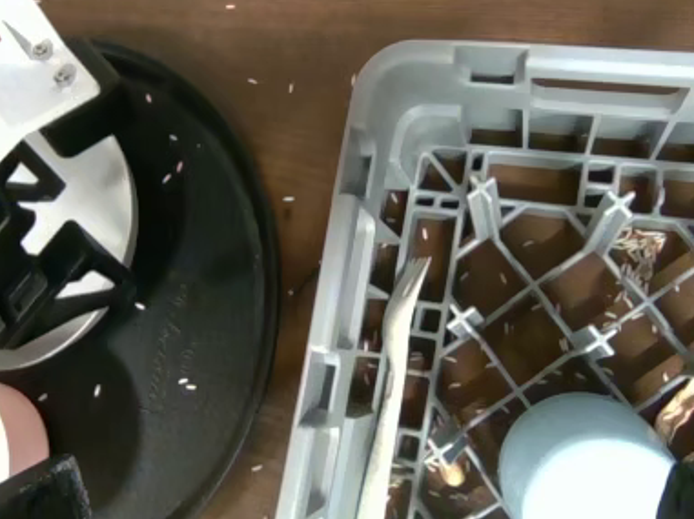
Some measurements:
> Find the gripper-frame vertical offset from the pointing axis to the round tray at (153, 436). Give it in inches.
6.6 in down
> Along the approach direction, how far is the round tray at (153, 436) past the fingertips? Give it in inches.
8.3 in
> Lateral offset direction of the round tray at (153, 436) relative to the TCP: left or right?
left
